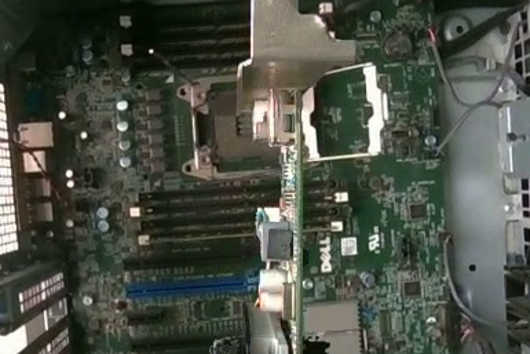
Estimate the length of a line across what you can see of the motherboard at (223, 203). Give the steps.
Real size ≈ 28.4 cm
Opposite edges: (61, 209), (442, 197)
Apparent size = √((442 - 61)² + (209 - 197)²) = 381 px
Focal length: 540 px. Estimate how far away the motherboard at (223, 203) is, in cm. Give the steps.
Depth = focal length · real size / apparent size = 540 · 28.4 / 381 = 40.3 cm
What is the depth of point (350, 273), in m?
0.409
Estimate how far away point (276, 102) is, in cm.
14.0
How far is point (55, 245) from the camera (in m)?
0.401
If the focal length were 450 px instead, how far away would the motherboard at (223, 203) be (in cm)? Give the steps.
Depth = focal length · real size / apparent size = 450 · 28.4 / 381 = 33.5 cm
